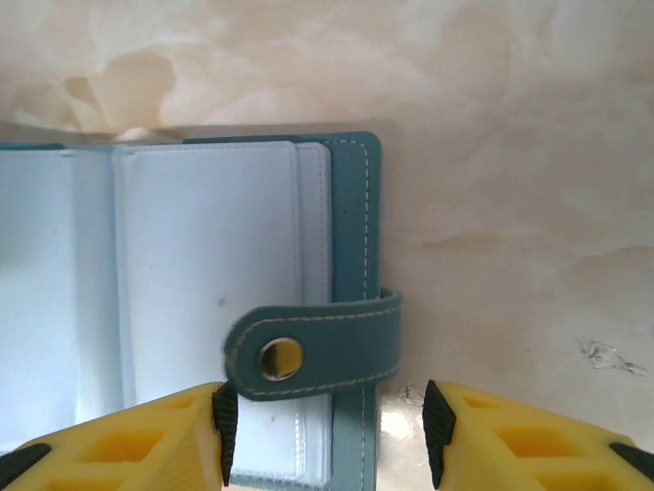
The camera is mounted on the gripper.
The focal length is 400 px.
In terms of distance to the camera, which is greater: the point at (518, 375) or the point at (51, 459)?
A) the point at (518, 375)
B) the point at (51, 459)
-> A)
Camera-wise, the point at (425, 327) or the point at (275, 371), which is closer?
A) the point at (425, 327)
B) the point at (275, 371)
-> B)
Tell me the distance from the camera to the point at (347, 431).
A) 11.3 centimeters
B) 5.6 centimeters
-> A)
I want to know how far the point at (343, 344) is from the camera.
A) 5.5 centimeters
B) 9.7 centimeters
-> B)
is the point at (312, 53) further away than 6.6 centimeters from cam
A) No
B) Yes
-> B)
